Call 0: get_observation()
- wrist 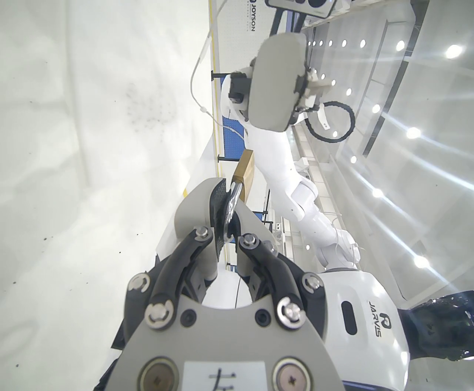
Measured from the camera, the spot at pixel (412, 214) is 5036 millimetres away.
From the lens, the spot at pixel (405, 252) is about 4998 millimetres away.
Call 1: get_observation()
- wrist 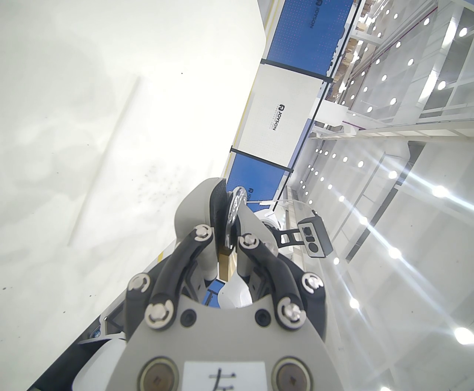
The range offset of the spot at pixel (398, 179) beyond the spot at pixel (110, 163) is 7064 millimetres.
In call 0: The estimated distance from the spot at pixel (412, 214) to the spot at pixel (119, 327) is 7432 millimetres.
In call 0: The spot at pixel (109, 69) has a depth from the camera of 181 millimetres.
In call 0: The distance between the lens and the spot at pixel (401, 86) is 5954 millimetres.
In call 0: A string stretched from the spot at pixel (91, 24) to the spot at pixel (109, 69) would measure 40 millimetres.
